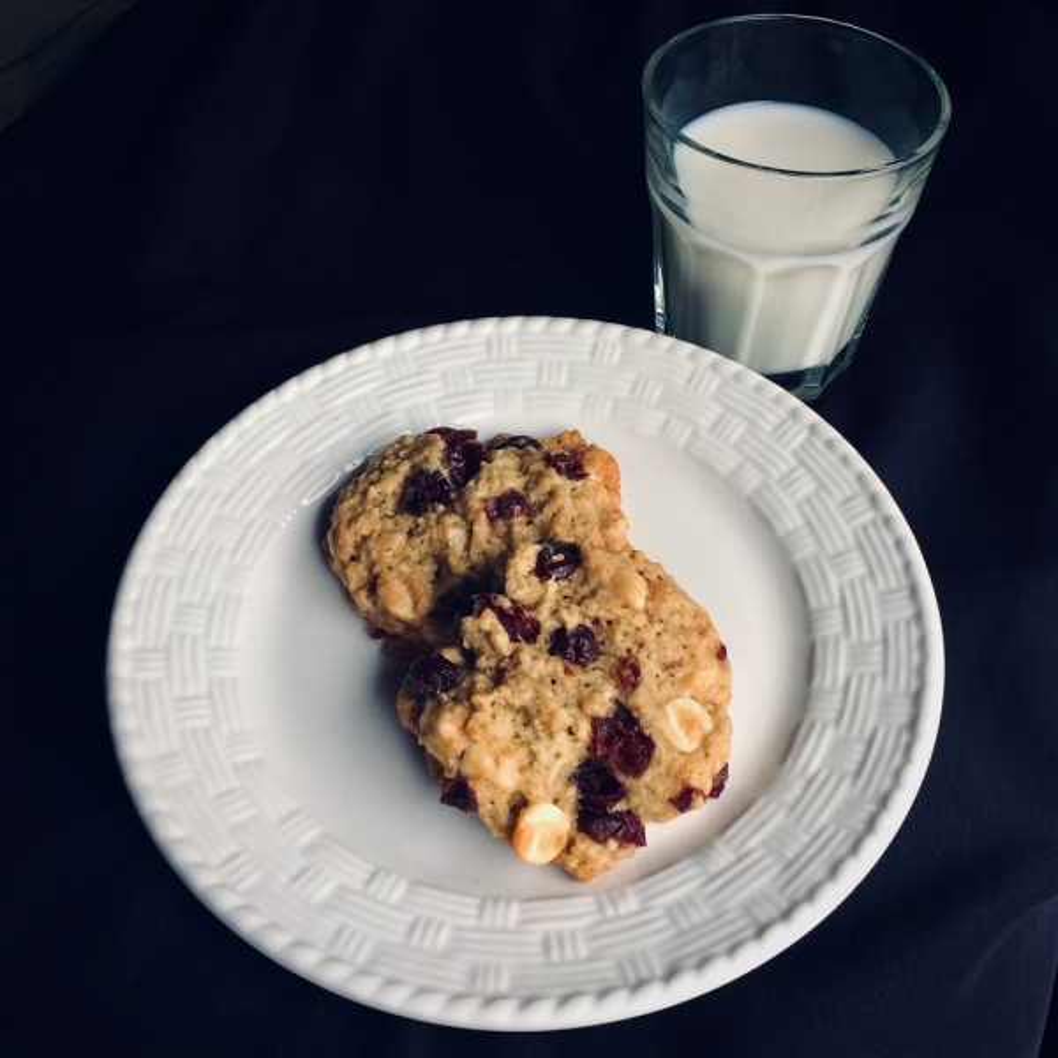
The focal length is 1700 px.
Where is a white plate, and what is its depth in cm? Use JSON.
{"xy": [357, 785], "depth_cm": 41.2}
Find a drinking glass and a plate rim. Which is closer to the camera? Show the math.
Drinking glass: at (782, 184), depth ≈ 44.1 cm
Plate rim: at (586, 1000), depth ≈ 37.0 cm
Compare the depths: 37.0 < 44.1
Closer: plate rim
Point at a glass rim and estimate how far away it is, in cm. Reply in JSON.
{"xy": [780, 170], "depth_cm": 43.8}
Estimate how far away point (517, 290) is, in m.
0.538
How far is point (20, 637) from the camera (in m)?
0.455
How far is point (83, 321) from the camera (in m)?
0.531
